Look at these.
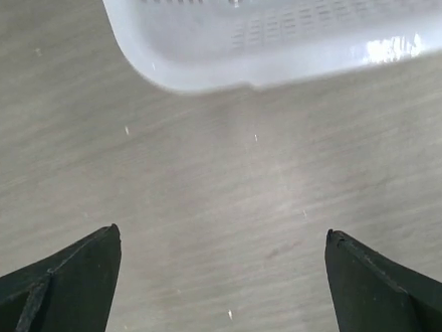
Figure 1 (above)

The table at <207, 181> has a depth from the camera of 328 millimetres.
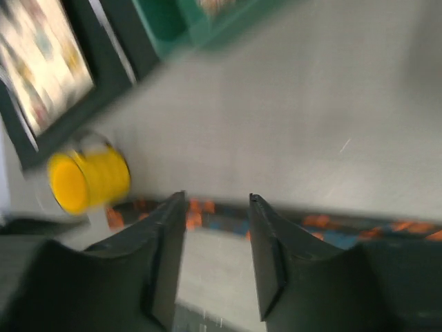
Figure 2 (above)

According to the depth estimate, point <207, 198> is 391 millimetres from the camera.
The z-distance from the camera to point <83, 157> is 398 millimetres.
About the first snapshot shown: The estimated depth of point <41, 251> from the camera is 377 millimetres.
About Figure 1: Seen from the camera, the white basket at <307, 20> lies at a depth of 218 millimetres.
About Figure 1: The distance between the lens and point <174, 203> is 339 millimetres.
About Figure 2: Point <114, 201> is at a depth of 448 millimetres.
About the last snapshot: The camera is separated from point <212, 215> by 382 millimetres.
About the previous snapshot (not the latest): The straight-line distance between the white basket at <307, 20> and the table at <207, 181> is 155 millimetres.
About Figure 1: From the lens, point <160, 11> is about 213 millimetres away.
